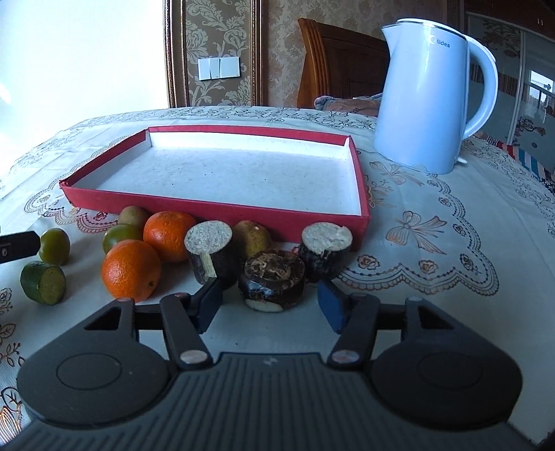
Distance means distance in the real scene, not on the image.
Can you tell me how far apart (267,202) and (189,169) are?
0.420ft

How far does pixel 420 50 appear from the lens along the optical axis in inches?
10.26

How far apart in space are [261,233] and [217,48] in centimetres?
98.1

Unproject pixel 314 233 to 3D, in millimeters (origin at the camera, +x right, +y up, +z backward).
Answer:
(30, -9, -175)

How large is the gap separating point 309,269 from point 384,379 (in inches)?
4.88

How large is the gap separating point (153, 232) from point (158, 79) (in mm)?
913

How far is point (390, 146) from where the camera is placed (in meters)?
0.36

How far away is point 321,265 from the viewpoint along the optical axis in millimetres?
164

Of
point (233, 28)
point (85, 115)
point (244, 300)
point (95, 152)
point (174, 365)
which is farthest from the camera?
point (233, 28)

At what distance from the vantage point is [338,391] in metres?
0.04

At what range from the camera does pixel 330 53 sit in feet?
3.49

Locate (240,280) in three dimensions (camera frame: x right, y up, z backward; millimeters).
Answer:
(-17, -37, -155)

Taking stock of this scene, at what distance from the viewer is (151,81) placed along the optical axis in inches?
32.15

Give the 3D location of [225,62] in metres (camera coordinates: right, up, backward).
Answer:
(-0.175, 0.635, -0.899)

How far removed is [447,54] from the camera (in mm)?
240

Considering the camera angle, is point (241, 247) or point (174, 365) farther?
point (241, 247)

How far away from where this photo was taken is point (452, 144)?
0.31m

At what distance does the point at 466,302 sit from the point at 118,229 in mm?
274

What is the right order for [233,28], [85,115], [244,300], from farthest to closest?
[233,28] > [85,115] > [244,300]

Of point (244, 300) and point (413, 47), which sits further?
point (413, 47)

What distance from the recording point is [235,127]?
354mm

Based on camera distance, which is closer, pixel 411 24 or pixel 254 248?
pixel 254 248

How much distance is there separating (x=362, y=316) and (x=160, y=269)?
0.430 feet
